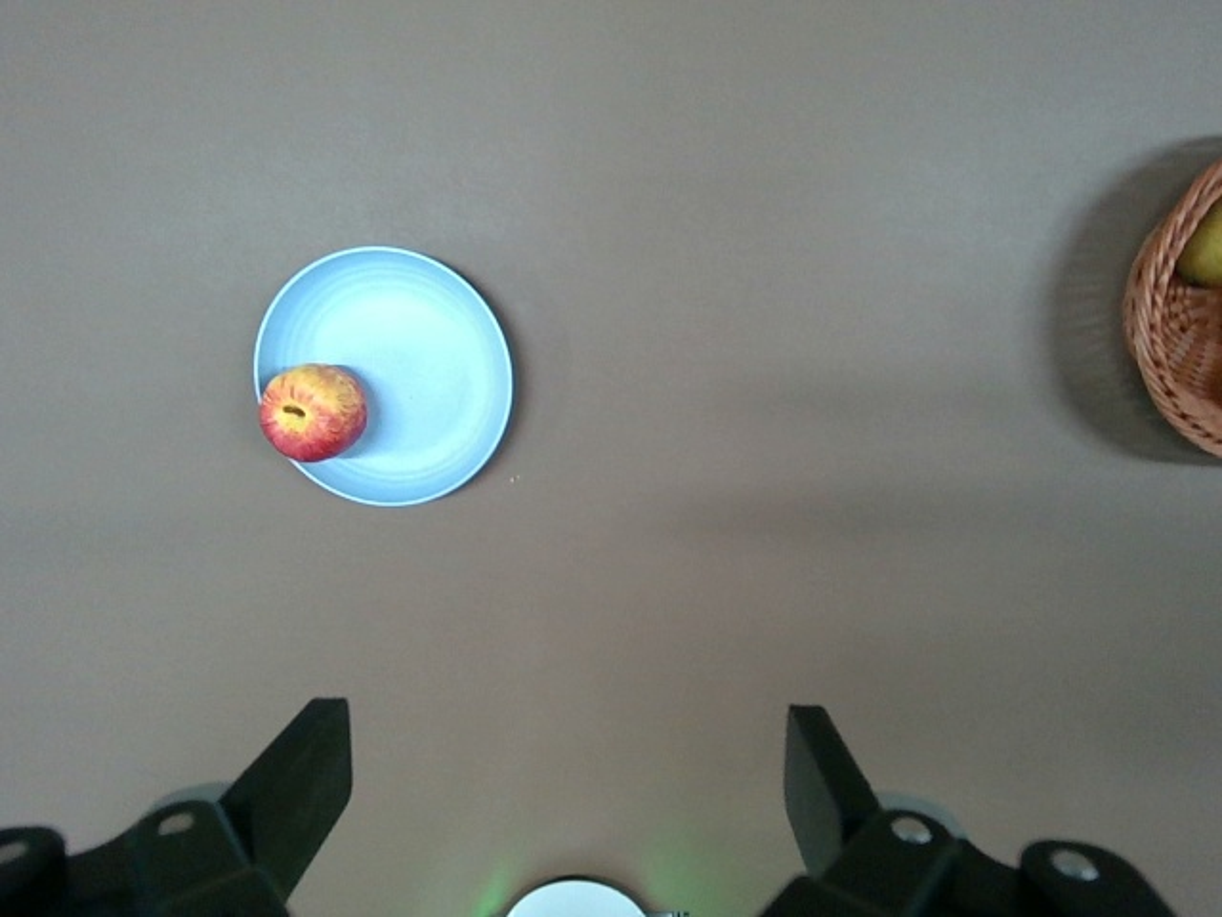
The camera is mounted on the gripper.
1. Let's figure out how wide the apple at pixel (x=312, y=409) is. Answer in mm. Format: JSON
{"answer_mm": 73}
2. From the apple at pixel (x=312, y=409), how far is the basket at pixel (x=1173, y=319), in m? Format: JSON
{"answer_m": 0.654}
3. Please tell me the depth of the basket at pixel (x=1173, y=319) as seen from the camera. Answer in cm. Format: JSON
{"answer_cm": 56.5}
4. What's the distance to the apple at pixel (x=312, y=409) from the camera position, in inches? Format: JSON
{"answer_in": 21.0}
